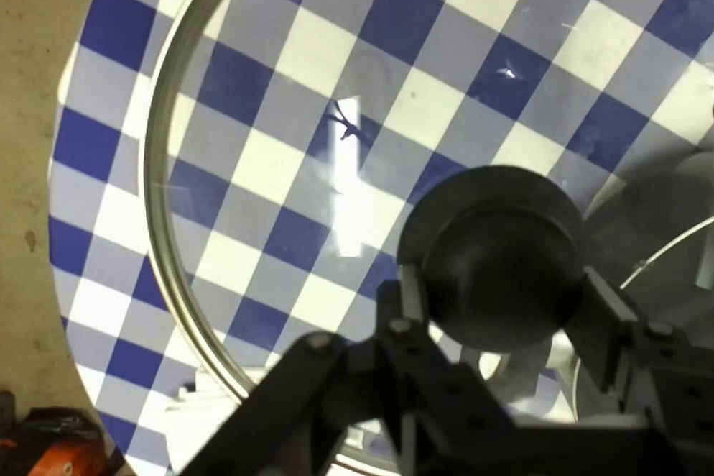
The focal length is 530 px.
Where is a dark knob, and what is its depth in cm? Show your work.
Location: (500, 268)
Endpoints: (455, 174), (542, 339)
Size in the image = √((542 - 455)² + (339 - 174)²) = 187 px
Physical size ≈ 5.6 cm
Distance from the camera = focal length × physical size / size in the image = 530 × 5.6 / 187 = 15.9 cm
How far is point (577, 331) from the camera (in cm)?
15.8
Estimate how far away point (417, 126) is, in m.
0.365
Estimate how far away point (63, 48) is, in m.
1.077
